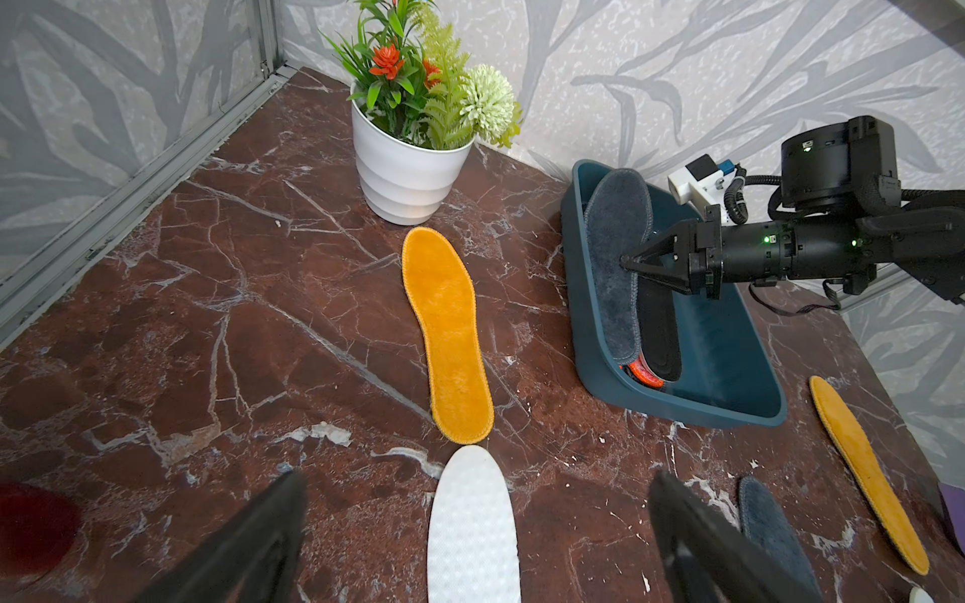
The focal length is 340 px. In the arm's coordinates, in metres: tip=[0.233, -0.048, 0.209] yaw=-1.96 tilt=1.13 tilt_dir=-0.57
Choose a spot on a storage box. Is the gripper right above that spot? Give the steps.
Storage box: pixel (679, 402)
Spot straight below the gripper: (381, 535)
Offset right in the picture ≈ 0.250 m
Offset up in the picture ≈ 0.099 m
Picture right, in the arm's axes = (cos(yaw), sin(yaw)) = (cos(-1.96), sin(-1.96)) = (-0.379, -0.925)
Picture up, in the arm's axes = (-sin(yaw), cos(yaw)) = (0.925, -0.379)
Move = offset right · picture right + offset up · picture up = 0.250 · (-0.379, -0.925) + 0.099 · (0.925, -0.379) = (-0.003, -0.269) m
Target = tip + move = (0.233, -0.048) + (-0.003, -0.269) = (0.230, -0.317) m
Distance to move = √((-0.003)² + (-0.269)²) = 0.269 m
Lined up (within 0.02 m)? 0.269 ≥ 0.02, so no
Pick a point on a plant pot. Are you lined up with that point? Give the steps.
Plant pot: pixel (412, 172)
Spot straight below the gripper: (381, 535)
Offset right in the picture ≈ -0.029 m (measured parallel to the ground, though from here the point appears right of the landing spot)
Offset up in the picture ≈ 0.276 m
Picture right, in the arm's axes = (cos(yaw), sin(yaw)) = (cos(-1.96), sin(-1.96)) = (-0.379, -0.925)
Picture up, in the arm's axes = (-sin(yaw), cos(yaw)) = (0.925, -0.379)
Move = offset right · picture right + offset up · picture up = -0.029 · (-0.379, -0.925) + 0.276 · (0.925, -0.379) = (0.266, -0.078) m
Target = tip + move = (0.233, -0.048) + (0.266, -0.078) = (0.499, -0.126) m
Distance to move = √(0.266² + (-0.078)²) = 0.277 m
Lined up (within 0.02 m)? 0.277 ≥ 0.02, so no
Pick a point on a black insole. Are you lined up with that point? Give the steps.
Black insole: pixel (660, 323)
Spot straight below the gripper: (381, 535)
Offset right in the picture ≈ 0.308 m
Offset up in the picture ≈ 0.217 m
Picture right, in the arm's axes = (cos(yaw), sin(yaw)) = (cos(-1.96), sin(-1.96)) = (-0.379, -0.925)
Picture up, in the arm's axes = (-sin(yaw), cos(yaw)) = (0.925, -0.379)
Move = offset right · picture right + offset up · picture up = 0.308 · (-0.379, -0.925) + 0.217 · (0.925, -0.379) = (0.084, -0.367) m
Target = tip + move = (0.233, -0.048) + (0.084, -0.367) = (0.317, -0.415) m
Distance to move = √(0.084² + (-0.367)²) = 0.376 m
Lined up (within 0.02 m)? 0.376 ≥ 0.02, so no
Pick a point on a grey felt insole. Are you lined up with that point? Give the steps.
Grey felt insole: pixel (613, 250)
Spot straight below the gripper: (381, 535)
Offset right in the picture ≈ 0.236 m
Offset up in the picture ≈ 0.289 m
Picture right, in the arm's axes = (cos(yaw), sin(yaw)) = (cos(-1.96), sin(-1.96)) = (-0.379, -0.925)
Picture up, in the arm's axes = (-sin(yaw), cos(yaw)) = (0.925, -0.379)
Move = offset right · picture right + offset up · picture up = 0.236 · (-0.379, -0.925) + 0.289 · (0.925, -0.379) = (0.178, -0.328) m
Target = tip + move = (0.233, -0.048) + (0.178, -0.328) = (0.411, -0.376) m
Distance to move = √(0.178² + (-0.328)²) = 0.373 m
Lined up (within 0.02 m)? 0.373 ≥ 0.02, so no
